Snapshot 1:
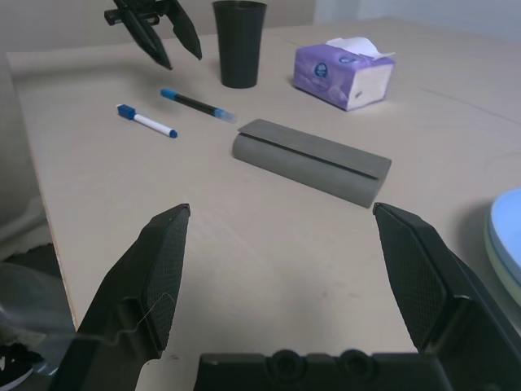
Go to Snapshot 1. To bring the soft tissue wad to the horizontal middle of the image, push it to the left.
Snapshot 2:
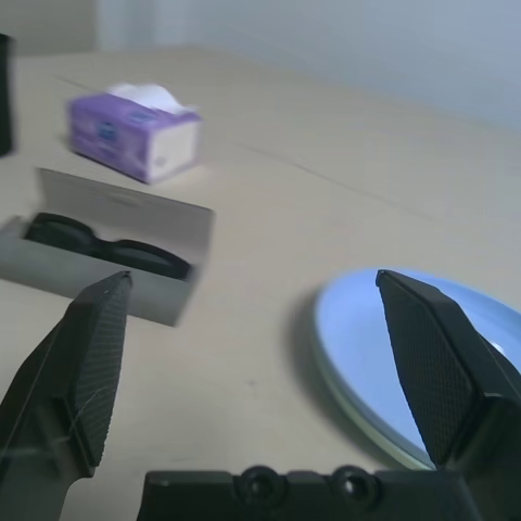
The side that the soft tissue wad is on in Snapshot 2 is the left.
